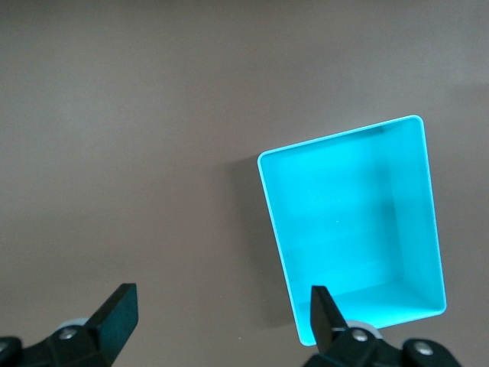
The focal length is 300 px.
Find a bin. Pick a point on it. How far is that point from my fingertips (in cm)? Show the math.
Where the fingertips would meet: at (226, 292), depth ≈ 16.4 cm
Bin: at (351, 230), depth ≈ 54.2 cm
Forward = object depth − fingertip depth = 54.2 − 16.4 = 37.8 cm
Right of the fingertips ≈ 20.4 cm
Down from the fingertips ≈ 2.4 cm
Total distance = √(forward² + right² + down²) = √(37.8² + 20.4² + 2.4²) = 43.0 cm
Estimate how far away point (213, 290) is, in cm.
55.6
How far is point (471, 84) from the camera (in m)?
0.504
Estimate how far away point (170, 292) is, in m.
0.554
